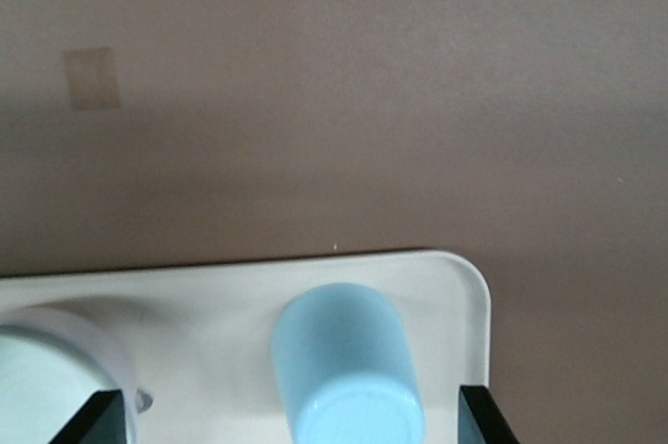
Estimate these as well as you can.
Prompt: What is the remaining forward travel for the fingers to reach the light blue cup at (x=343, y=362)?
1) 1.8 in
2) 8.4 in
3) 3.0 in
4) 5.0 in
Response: 3)

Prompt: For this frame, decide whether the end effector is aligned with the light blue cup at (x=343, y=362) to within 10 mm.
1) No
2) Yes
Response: 1)

